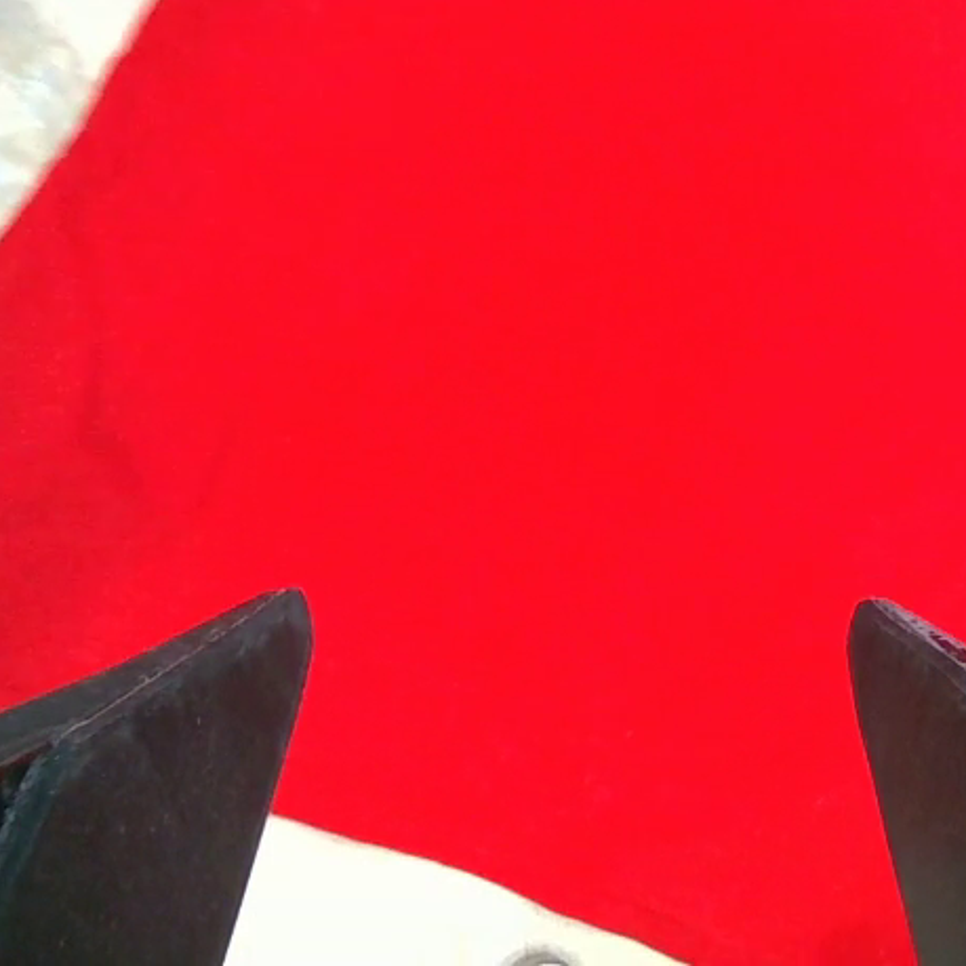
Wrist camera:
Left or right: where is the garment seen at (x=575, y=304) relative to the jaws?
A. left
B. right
A. left
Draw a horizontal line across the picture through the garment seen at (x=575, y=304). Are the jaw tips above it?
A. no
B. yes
A. no
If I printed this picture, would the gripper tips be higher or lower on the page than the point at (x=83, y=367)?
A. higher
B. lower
B. lower
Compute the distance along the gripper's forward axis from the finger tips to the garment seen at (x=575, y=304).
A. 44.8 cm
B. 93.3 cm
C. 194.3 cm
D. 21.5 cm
D. 21.5 cm
